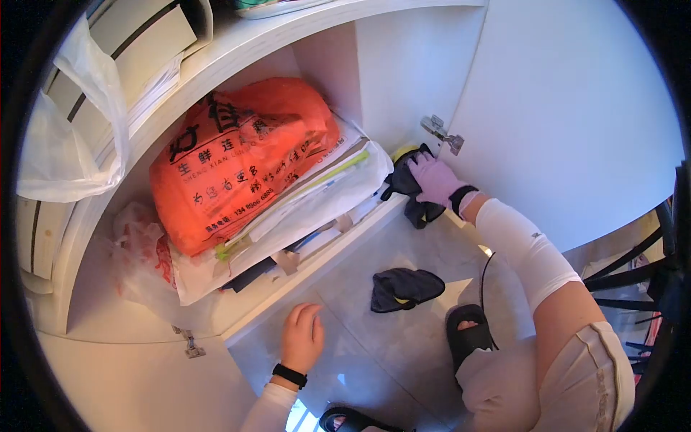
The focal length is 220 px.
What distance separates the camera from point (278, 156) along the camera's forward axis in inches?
10.86

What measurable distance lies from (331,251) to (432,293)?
28.3 cm

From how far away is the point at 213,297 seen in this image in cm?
43.6

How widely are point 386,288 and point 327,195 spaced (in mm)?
279

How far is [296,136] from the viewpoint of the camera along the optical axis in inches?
11.06

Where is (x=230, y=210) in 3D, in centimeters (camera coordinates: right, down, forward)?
(-17.1, -0.9, 27.5)

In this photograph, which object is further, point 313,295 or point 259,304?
point 313,295

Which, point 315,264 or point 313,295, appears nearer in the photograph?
point 315,264

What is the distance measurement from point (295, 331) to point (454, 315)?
1.313 feet

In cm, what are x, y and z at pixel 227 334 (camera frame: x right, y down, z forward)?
(-31.9, 29.9, 43.9)

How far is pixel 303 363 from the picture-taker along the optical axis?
1.085 feet

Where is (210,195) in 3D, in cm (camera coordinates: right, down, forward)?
(-19.0, -2.9, 24.8)

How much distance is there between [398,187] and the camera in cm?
50.0

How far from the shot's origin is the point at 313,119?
298 millimetres

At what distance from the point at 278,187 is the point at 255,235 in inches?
4.35

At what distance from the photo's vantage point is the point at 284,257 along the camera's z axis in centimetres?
39.0

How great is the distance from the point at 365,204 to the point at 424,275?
236 millimetres

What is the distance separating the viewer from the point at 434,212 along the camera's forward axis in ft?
1.947

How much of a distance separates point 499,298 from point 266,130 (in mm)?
663

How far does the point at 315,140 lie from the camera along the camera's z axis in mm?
311
